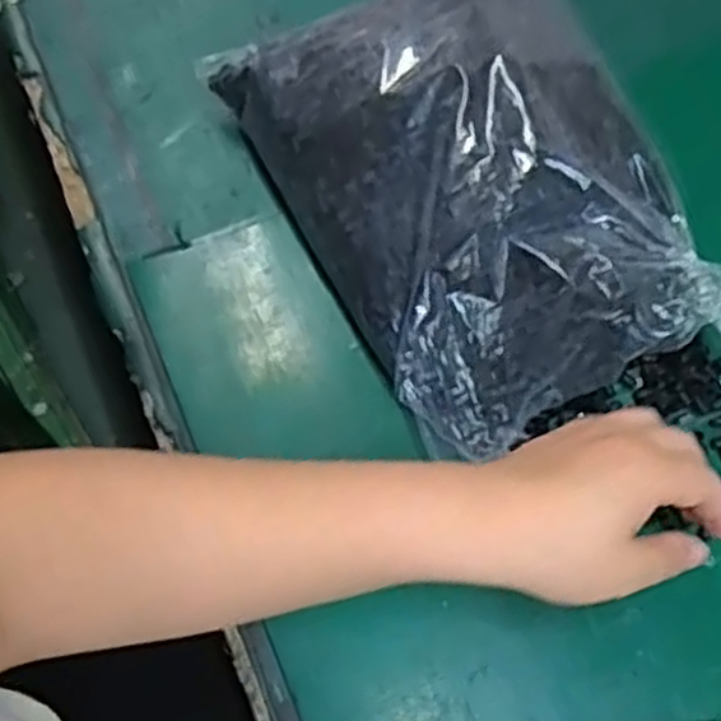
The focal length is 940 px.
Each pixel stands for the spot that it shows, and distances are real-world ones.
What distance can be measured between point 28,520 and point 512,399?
0.244 meters

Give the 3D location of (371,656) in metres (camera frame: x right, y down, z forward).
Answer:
(0.005, 0.147, 0.450)

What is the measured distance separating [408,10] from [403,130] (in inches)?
3.01

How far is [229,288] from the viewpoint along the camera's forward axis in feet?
1.755

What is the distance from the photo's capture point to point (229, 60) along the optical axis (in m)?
0.566

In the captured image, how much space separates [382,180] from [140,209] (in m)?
0.152

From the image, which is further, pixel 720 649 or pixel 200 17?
pixel 200 17

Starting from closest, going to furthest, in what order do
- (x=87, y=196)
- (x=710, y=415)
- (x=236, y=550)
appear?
(x=236, y=550)
(x=710, y=415)
(x=87, y=196)

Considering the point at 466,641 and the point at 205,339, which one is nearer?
the point at 466,641

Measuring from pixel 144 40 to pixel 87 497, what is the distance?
36.4cm

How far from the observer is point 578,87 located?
0.505 metres

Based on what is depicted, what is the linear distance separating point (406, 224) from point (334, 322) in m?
0.071

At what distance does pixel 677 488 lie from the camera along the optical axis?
14.99 inches

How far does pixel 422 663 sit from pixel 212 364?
7.70 inches

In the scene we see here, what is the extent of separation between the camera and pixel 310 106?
527 mm

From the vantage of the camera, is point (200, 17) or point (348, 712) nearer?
point (348, 712)

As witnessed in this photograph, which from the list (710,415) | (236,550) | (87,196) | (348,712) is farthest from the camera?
(87,196)

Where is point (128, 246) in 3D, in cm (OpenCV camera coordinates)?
(-13.1, -6.2, 54.8)

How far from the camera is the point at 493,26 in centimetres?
51.6

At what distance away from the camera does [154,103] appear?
59.1 centimetres

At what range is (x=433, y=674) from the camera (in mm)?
446

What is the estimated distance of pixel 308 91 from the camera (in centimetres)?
53.1

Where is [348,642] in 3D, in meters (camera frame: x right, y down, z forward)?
(-0.006, 0.140, 0.452)
